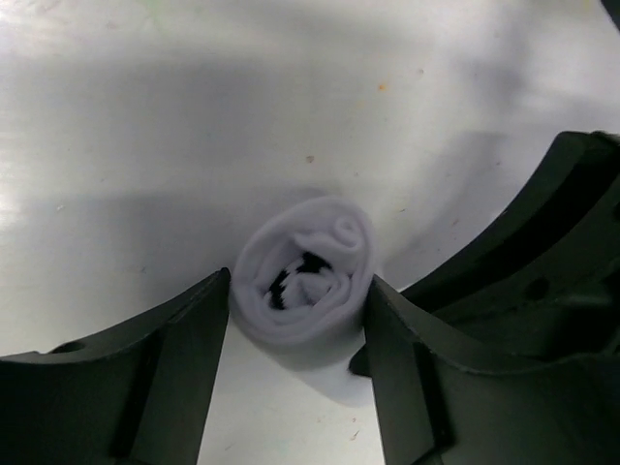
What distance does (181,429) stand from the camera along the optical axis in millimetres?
100

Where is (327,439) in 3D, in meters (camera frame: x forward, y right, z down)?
(0.223, 0.011, 0.121)

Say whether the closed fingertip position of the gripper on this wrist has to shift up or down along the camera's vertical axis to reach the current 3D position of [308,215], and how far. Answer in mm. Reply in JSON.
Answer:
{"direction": "up", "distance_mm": 25}

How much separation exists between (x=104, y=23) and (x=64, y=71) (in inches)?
0.68

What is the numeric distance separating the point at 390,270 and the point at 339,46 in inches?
4.35

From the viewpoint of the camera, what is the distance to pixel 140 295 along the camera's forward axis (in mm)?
137

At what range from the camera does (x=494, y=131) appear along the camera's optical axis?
20.0 cm

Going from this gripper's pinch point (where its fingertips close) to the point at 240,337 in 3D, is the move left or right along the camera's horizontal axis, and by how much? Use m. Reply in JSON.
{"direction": "left", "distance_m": 0.024}

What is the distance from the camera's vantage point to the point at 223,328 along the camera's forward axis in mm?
144

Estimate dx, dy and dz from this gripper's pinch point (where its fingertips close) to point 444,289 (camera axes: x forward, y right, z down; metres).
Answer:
(0.004, 0.061, 0.004)

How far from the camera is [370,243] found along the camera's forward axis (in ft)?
0.49

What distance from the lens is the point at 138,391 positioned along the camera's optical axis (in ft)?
0.24

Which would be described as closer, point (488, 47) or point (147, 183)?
point (147, 183)

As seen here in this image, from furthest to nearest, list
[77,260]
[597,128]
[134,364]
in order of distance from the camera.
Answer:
[597,128] > [77,260] > [134,364]

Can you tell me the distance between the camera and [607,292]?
0.11 m

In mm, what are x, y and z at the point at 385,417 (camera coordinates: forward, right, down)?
(104, 21, 50)

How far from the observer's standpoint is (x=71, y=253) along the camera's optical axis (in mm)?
121

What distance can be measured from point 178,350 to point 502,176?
19.9 cm

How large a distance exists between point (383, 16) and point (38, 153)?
12.8cm

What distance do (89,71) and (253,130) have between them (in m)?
0.05

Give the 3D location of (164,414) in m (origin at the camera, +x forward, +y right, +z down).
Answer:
(0.088, -0.034, 0.042)

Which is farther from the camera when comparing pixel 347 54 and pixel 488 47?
pixel 488 47

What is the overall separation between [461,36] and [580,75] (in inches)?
4.19

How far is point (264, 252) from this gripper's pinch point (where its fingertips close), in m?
0.02

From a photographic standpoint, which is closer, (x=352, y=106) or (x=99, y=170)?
(x=99, y=170)

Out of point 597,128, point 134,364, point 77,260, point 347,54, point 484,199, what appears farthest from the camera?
point 597,128

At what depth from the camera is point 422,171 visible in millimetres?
184
